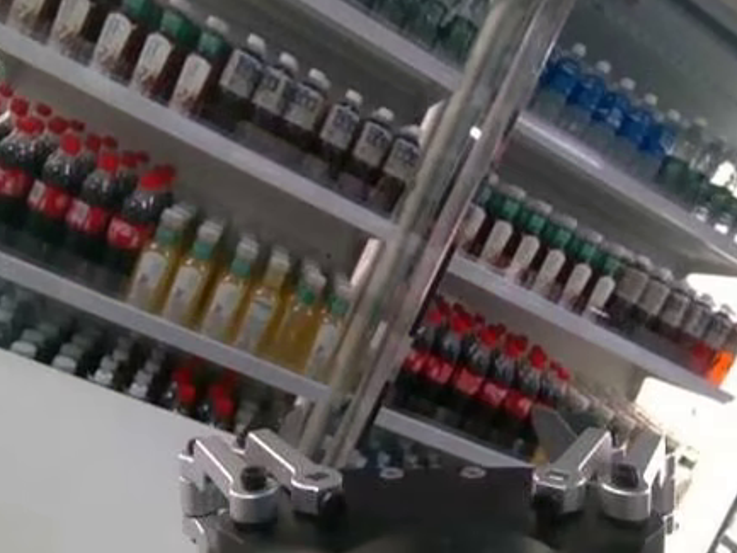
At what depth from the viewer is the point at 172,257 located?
1073 mm

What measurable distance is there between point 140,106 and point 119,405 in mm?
681

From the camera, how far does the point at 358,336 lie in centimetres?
112.5

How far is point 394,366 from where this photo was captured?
1.054 metres

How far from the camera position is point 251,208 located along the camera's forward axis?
1386mm

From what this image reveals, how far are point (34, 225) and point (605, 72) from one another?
1.242 metres

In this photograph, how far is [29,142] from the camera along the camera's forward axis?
1.013 metres

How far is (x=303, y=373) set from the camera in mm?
1144

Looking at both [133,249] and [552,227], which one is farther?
[552,227]

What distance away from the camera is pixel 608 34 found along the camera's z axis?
145.7 cm

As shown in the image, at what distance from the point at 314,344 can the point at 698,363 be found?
3.236ft

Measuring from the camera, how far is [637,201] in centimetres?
132.1

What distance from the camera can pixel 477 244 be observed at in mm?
1238

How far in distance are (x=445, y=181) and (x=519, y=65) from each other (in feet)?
0.828

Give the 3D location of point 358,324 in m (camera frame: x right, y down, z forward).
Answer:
(-0.020, 0.096, 1.140)

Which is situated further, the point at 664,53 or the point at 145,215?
the point at 664,53

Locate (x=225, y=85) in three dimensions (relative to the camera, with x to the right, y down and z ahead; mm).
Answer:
(-273, -364, 1084)

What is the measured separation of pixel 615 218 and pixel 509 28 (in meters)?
0.679

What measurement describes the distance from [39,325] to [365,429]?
27.23 inches

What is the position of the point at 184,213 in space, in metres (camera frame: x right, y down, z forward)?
(-0.360, -0.123, 1.112)

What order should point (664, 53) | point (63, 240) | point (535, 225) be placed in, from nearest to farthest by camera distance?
point (63, 240) < point (535, 225) < point (664, 53)

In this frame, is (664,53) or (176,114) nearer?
(176,114)

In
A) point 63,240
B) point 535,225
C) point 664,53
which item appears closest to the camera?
point 63,240
